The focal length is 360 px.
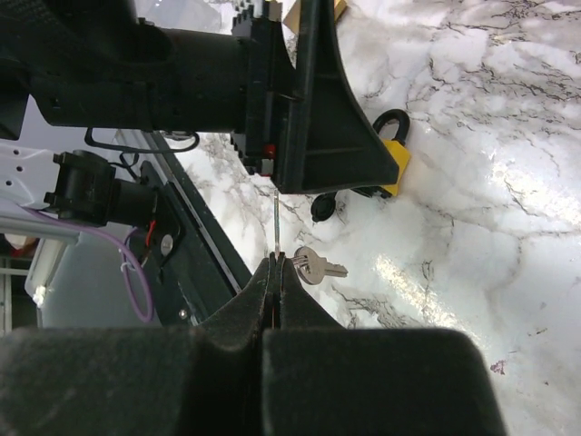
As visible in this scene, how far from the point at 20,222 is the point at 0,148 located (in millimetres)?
389

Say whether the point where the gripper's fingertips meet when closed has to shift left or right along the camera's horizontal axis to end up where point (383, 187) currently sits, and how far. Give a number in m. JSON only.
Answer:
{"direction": "right", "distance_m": 0.071}

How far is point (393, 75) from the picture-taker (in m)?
0.288

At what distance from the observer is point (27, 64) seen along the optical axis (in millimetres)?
149

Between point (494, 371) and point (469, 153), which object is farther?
point (469, 153)

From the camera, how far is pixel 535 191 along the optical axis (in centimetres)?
20.5

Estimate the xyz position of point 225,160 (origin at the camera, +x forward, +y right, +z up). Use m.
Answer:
(0.433, -0.082, 0.072)

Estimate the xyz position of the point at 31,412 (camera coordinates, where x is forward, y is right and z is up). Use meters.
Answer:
(0.030, -0.022, -0.016)

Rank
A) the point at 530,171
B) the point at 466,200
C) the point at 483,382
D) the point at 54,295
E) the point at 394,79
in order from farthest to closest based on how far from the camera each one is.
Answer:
the point at 54,295 → the point at 394,79 → the point at 466,200 → the point at 530,171 → the point at 483,382

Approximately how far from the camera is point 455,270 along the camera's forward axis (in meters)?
0.227

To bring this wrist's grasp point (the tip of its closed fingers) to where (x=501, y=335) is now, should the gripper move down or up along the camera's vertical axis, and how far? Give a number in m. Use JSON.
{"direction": "down", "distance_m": 0.047}

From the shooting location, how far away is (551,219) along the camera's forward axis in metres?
0.197

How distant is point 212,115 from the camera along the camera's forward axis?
19.9 centimetres

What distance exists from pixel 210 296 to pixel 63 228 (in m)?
0.532

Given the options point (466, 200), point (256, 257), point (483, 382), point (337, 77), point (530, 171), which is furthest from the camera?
point (256, 257)

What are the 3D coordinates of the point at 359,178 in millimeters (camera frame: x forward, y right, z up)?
(221, 41, 26)

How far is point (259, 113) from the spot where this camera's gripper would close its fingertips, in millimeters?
89

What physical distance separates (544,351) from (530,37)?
0.618 feet

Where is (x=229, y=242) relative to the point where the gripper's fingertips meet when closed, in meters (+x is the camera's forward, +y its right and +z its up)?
(0.251, -0.065, -0.005)

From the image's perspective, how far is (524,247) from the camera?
0.203 m

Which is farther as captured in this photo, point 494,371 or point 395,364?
point 494,371

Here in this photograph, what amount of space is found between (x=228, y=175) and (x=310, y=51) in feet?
0.887

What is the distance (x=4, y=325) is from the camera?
2.071 meters

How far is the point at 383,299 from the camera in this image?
258 millimetres

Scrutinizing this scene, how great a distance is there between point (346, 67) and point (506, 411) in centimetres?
28.7

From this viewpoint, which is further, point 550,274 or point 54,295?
point 54,295

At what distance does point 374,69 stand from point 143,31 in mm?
200
